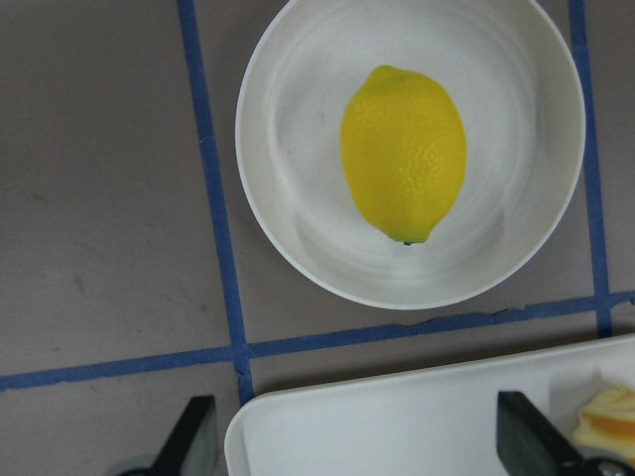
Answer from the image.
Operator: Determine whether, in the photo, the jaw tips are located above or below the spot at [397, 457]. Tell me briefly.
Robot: In the photo, the jaw tips are above the spot at [397, 457].
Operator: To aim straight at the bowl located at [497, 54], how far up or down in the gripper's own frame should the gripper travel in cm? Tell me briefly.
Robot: That's 15.4 centimeters up, gripper frame.
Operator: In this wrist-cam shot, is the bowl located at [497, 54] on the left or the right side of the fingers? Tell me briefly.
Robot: That's right.
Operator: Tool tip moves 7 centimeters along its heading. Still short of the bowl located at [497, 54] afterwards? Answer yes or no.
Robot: Yes
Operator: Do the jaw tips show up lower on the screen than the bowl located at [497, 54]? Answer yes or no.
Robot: Yes.
